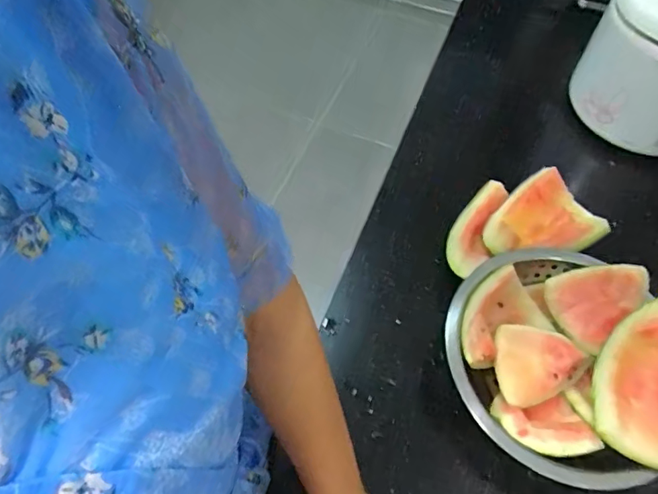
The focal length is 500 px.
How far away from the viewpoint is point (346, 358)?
61.1 cm

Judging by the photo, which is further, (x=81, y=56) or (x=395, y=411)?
(x=395, y=411)

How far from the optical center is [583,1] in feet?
3.377

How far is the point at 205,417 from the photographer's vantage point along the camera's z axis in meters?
0.197

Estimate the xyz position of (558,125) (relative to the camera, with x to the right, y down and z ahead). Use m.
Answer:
(0.398, -0.211, 0.863)

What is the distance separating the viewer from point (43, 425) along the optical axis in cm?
16.4

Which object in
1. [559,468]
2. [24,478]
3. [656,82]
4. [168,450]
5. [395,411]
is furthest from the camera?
[656,82]

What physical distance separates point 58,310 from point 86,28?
0.347 ft

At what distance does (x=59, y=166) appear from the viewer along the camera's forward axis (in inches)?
6.71

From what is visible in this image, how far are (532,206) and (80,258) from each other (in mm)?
612

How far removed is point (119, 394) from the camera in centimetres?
17.4

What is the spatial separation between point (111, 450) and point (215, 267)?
0.309 feet

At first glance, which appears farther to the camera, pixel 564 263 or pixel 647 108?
pixel 647 108

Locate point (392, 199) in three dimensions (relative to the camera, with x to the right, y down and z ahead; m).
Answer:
(0.083, -0.063, 0.650)

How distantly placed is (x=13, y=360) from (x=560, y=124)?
2.934 feet

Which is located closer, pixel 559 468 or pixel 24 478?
pixel 24 478

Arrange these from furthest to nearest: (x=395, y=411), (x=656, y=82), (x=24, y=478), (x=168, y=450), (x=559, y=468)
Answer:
(x=656, y=82)
(x=395, y=411)
(x=559, y=468)
(x=168, y=450)
(x=24, y=478)

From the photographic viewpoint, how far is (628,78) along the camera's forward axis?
0.743 m

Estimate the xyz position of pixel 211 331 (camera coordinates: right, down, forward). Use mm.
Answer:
(-51, 37, 215)

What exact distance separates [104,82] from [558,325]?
0.547 metres

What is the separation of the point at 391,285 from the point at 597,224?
0.881 ft

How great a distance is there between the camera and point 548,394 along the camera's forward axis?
1.828 feet

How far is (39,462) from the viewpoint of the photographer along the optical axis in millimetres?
162
